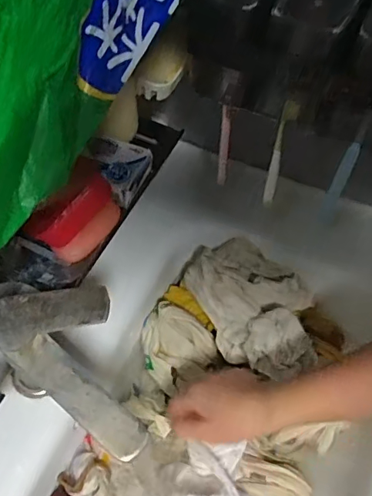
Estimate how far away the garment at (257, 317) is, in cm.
62.7
